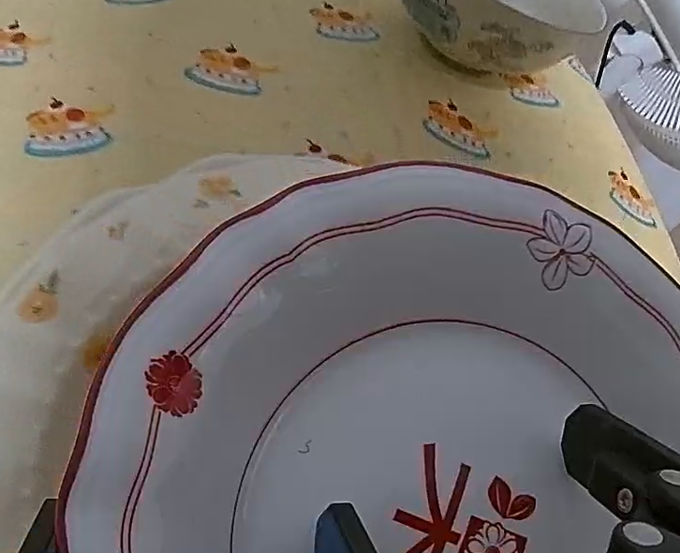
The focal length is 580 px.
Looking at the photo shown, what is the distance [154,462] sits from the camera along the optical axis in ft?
0.324

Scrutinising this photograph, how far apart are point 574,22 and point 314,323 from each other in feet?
0.857

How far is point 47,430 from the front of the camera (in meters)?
0.128

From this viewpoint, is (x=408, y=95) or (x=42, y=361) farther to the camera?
(x=408, y=95)

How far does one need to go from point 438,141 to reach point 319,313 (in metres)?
0.172

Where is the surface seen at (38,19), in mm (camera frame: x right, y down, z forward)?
(-148, -144, 255)

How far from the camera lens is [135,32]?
0.264 meters

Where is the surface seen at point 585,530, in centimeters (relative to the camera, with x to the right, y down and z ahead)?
(6.9, 6.2, 13.3)

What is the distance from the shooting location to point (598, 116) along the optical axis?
0.340 meters

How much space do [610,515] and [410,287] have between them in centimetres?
8.4

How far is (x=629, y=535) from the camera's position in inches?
2.87

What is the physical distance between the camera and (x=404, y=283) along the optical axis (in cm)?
13.9

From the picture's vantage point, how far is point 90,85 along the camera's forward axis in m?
0.238

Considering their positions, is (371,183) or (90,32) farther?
(90,32)

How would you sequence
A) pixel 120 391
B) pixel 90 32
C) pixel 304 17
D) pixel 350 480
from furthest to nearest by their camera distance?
pixel 304 17, pixel 90 32, pixel 350 480, pixel 120 391

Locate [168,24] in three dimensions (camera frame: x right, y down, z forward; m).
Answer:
(-0.081, -0.134, 0.272)

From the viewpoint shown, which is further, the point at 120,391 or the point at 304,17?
the point at 304,17

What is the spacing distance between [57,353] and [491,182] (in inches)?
4.83

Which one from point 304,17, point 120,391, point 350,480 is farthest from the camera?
point 304,17

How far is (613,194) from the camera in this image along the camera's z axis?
11.94 inches

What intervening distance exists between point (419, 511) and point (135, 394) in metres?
0.072

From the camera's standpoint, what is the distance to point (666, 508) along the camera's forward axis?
0.293ft
